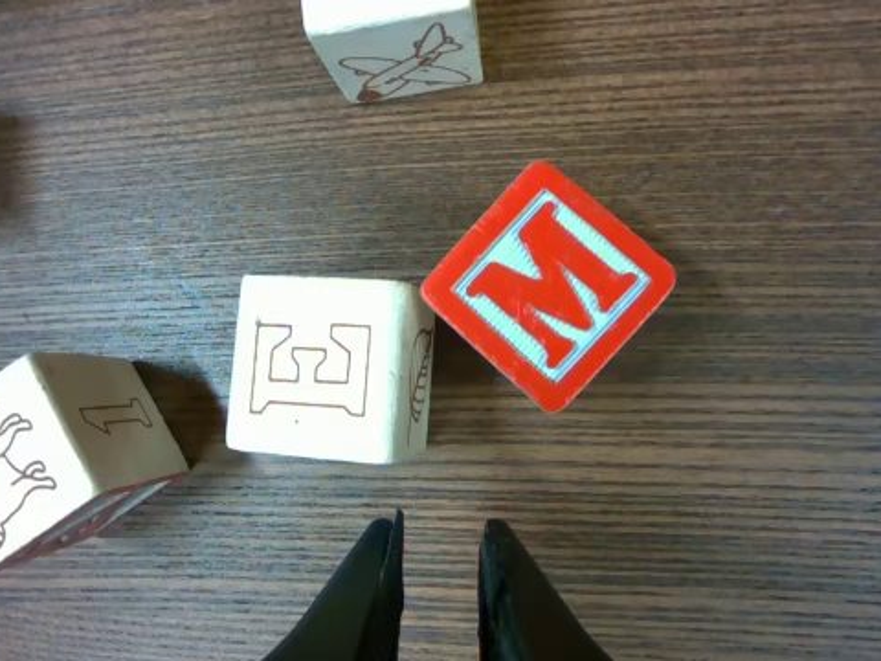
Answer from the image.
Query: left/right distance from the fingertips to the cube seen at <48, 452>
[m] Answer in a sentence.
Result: The arm's lateral step to align the jaws with the cube seen at <48, 452> is 0.070 metres to the left.
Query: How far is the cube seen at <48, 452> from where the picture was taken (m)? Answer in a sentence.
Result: The distance between the lens and the cube seen at <48, 452> is 0.106 metres.
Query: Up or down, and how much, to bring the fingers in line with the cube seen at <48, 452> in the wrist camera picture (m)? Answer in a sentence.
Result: The TCP, moving up or down in the tool frame to center on the cube seen at <48, 452>, needs to go 0.007 metres up.
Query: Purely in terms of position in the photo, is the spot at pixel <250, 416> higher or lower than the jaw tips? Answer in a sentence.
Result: The spot at pixel <250, 416> is higher in the photo.
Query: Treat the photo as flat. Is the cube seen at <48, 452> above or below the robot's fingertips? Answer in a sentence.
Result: In the photo, the cube seen at <48, 452> is above the robot's fingertips.
